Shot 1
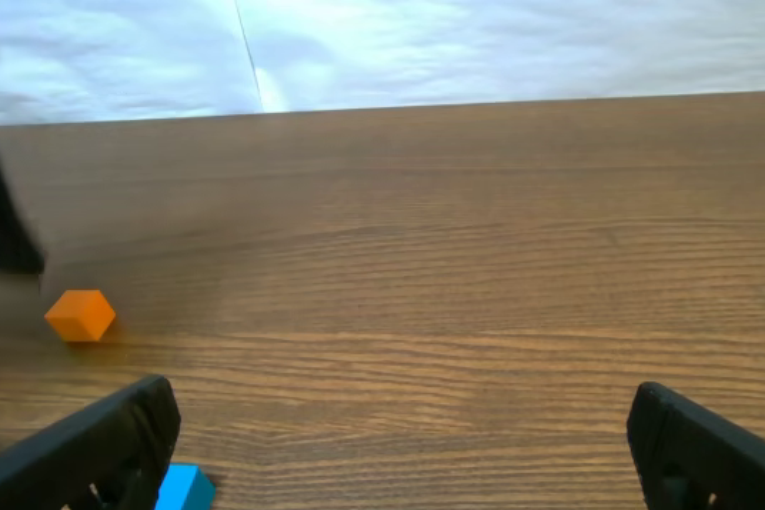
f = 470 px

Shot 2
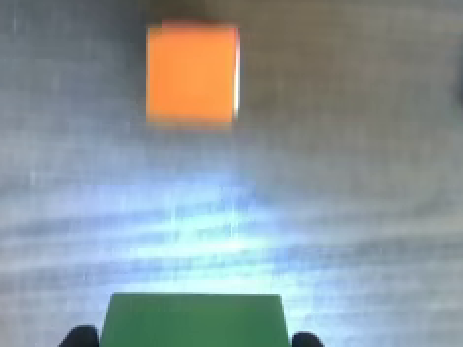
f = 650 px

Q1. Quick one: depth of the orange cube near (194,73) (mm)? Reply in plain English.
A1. Looking through the camera, the orange cube near (194,73) is about 208 millimeters away.

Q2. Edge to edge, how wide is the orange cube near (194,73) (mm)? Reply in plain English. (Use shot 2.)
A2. In reality, the orange cube near (194,73) is 30 millimeters wide.

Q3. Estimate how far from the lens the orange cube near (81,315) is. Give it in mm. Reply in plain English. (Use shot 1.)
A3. Seen from the camera, the orange cube near (81,315) lies at a depth of 321 millimeters.

